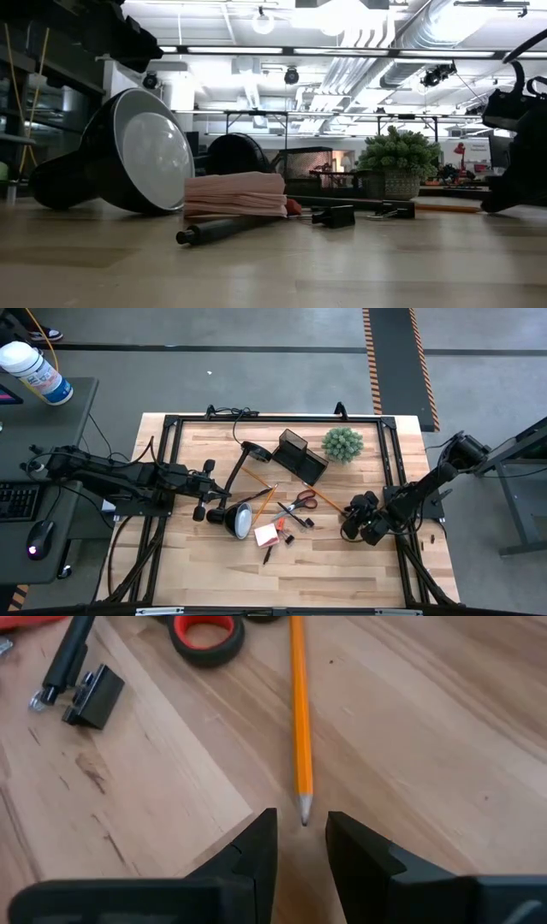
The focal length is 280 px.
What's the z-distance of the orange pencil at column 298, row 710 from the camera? 131 millimetres
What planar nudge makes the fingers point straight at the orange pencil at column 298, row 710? Left: 1 millimetre, up: 36 millimetres
